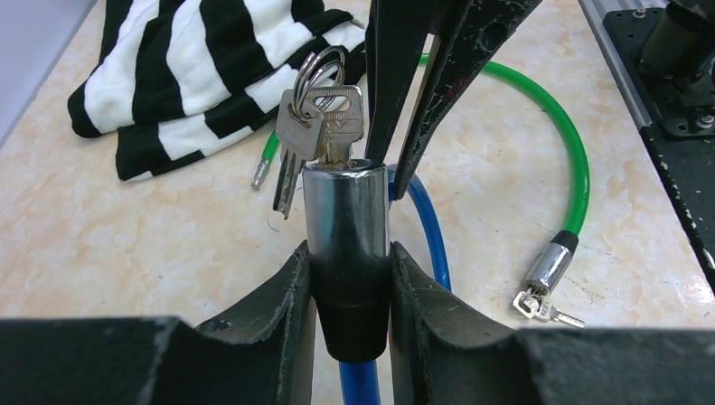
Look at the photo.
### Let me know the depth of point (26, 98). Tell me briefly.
From where the picture was taken, point (26, 98) is about 499 millimeters away.

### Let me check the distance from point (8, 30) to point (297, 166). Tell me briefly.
The straight-line distance between point (8, 30) and point (297, 166) is 610 millimeters.

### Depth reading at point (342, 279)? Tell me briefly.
The depth of point (342, 279) is 109 millimeters.

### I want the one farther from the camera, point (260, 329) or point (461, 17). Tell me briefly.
Checking point (260, 329) against point (461, 17), the farther from the camera turns out to be point (461, 17).

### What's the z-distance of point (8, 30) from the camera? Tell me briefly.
The camera sees point (8, 30) at a depth of 492 millimeters.

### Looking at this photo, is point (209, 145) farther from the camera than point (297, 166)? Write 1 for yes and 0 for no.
1

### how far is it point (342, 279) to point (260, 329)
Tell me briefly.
The segment joining point (342, 279) and point (260, 329) has a length of 41 millimeters.

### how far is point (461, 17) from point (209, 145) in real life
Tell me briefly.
The distance from point (209, 145) to point (461, 17) is 345 millimeters.

